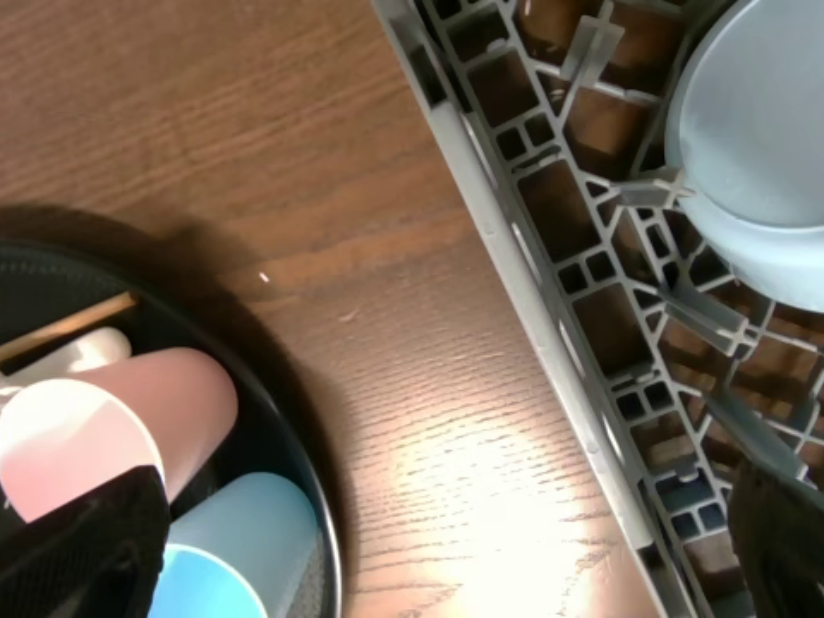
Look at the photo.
Measured against the claw, the cup at pixel column 145, row 411 lies left.
From the fingertips, the distance to the wooden chopstick at pixel column 117, row 302 comes to 26.2 cm.
The approach depth from the fingertips to the cup at pixel column 145, row 411 is about 11.1 cm.
